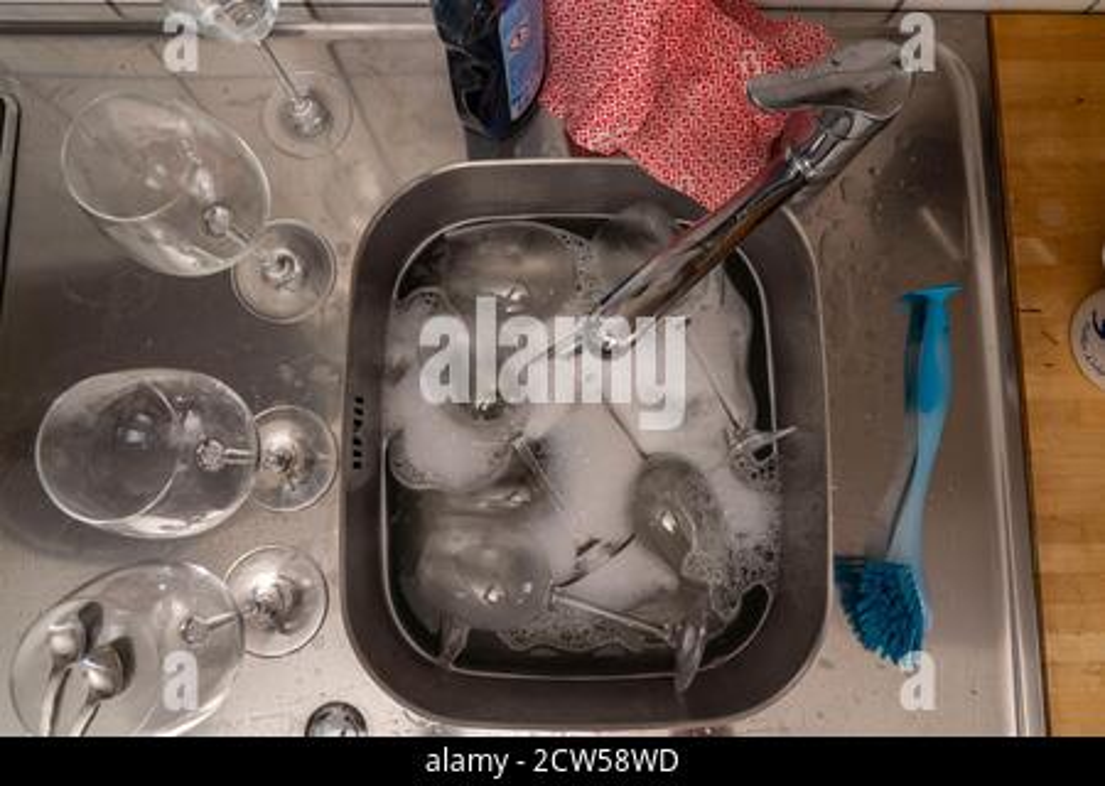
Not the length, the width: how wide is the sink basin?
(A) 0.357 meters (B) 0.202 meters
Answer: (A) 0.357 meters
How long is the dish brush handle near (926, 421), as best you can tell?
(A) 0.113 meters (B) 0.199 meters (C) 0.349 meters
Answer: (B) 0.199 meters
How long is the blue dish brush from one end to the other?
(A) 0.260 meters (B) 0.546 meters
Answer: (A) 0.260 meters
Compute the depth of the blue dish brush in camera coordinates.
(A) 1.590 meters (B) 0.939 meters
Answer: (B) 0.939 meters
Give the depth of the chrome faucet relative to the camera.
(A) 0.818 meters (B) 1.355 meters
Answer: (A) 0.818 meters
